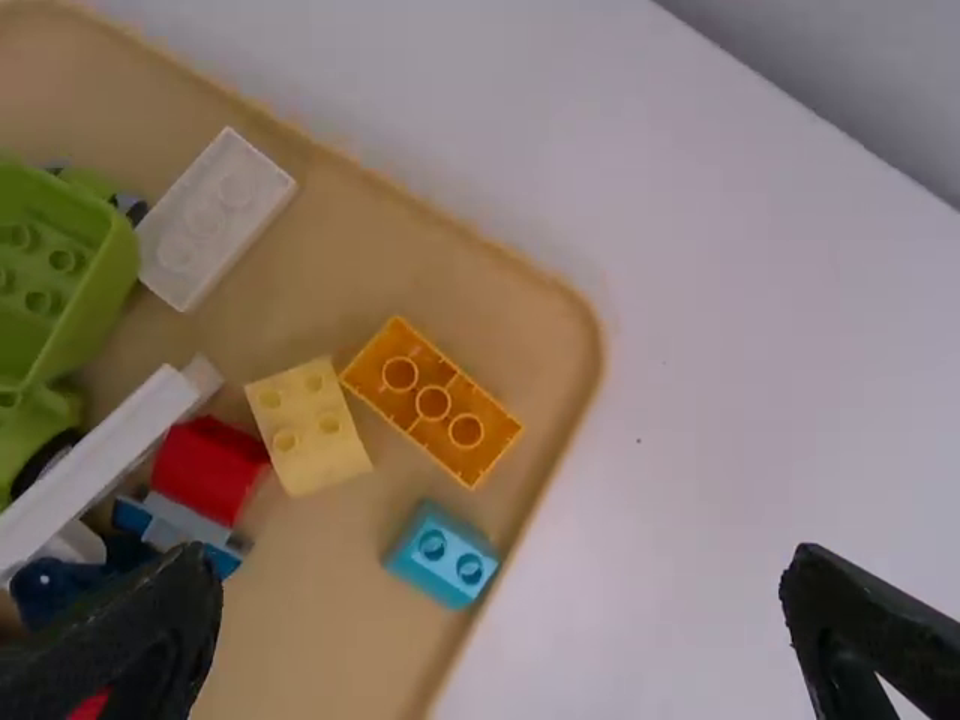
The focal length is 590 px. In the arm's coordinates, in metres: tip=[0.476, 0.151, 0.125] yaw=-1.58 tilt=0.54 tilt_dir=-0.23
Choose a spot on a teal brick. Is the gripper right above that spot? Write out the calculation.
Teal brick: pixel (444, 555)
Going straight down, the gripper lands at: (451, 482)
Gap right in the image ≈ -0.003 m
Gap up in the image ≈ -0.025 m
Image right, in the arm's axes = (cos(yaw), sin(yaw)) = (cos(-1.58), sin(-1.58)) = (-0.009, -1.000)
Image up, in the arm's axes = (-sin(yaw), cos(yaw)) = (1.000, -0.009)
Move = gap right · image right + gap up · image up = -0.003 · (-0.009, -1.000) + (-0.025) · (1.000, -0.009) = (-0.025, 0.003) m
Target = tip + move = (0.476, 0.151) + (-0.025, 0.003) = (0.451, 0.154) m
Length of the move = √((-0.025)² + 0.003²) = 0.025 m
Lined up (within 0.02 m)? 0.025 ≥ 0.02, so no
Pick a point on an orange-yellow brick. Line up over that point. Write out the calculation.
Orange-yellow brick: pixel (432, 404)
Going straight down, the gripper lands at: (451, 482)
Gap right in the image ≈ -0.007 m
Gap up in the image ≈ 0.029 m
Image right, in the arm's axes = (cos(yaw), sin(yaw)) = (cos(-1.58), sin(-1.58)) = (-0.009, -1.000)
Image up, in the arm's axes = (-sin(yaw), cos(yaw)) = (1.000, -0.009)
Move = gap right · image right + gap up · image up = -0.007 · (-0.009, -1.000) + 0.029 · (1.000, -0.009) = (0.029, 0.007) m
Target = tip + move = (0.476, 0.151) + (0.029, 0.007) = (0.505, 0.158) m
Length of the move = √(0.029² + 0.007²) = 0.030 m
Lined up before the move (within 0.02 m)? 0.030 ≥ 0.02, so no
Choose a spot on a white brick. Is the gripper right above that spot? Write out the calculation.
White brick: pixel (215, 221)
Going straight down, the gripper lands at: (451, 482)
Gap right in the image ≈ -0.089 m
Gap up in the image ≈ 0.098 m
Image right, in the arm's axes = (cos(yaw), sin(yaw)) = (cos(-1.58), sin(-1.58)) = (-0.009, -1.000)
Image up, in the arm's axes = (-sin(yaw), cos(yaw)) = (1.000, -0.009)
Move = gap right · image right + gap up · image up = -0.089 · (-0.009, -1.000) + 0.098 · (1.000, -0.009) = (0.099, 0.088) m
Target = tip + move = (0.476, 0.151) + (0.099, 0.088) = (0.575, 0.239) m
Length of the move = √(0.099² + 0.088²) = 0.132 m
Lined up (within 0.02 m)? 0.132 ≥ 0.02, so no
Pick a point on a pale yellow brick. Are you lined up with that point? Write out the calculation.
Pale yellow brick: pixel (309, 426)
Going straight down, the gripper lands at: (451, 482)
Gap right in the image ≈ -0.052 m
Gap up in the image ≈ 0.022 m
Image right, in the arm's axes = (cos(yaw), sin(yaw)) = (cos(-1.58), sin(-1.58)) = (-0.009, -1.000)
Image up, in the arm's axes = (-sin(yaw), cos(yaw)) = (1.000, -0.009)
Move = gap right · image right + gap up · image up = -0.052 · (-0.009, -1.000) + 0.022 · (1.000, -0.009) = (0.022, 0.052) m
Target = tip + move = (0.476, 0.151) + (0.022, 0.052) = (0.498, 0.203) m
Length of the move = √(0.022² + 0.052²) = 0.056 m
Lined up (within 0.02 m)? 0.056 ≥ 0.02, so no
